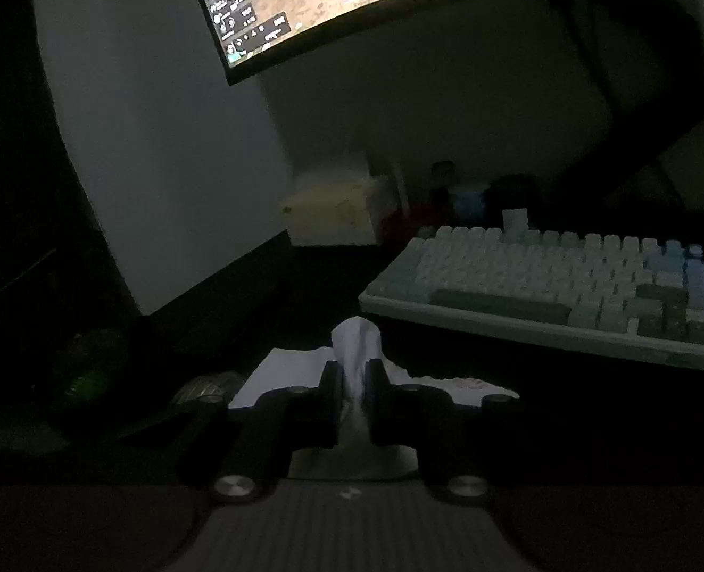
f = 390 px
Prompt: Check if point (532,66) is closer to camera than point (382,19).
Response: No.

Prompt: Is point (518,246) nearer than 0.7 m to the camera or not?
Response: Yes.

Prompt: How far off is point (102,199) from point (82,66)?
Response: 0.421 m.

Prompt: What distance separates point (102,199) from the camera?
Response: 1.012 m.

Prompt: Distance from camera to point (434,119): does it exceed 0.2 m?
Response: Yes.

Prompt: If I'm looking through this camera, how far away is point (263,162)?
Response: 0.785 m.

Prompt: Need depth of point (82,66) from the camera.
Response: 0.817 m.

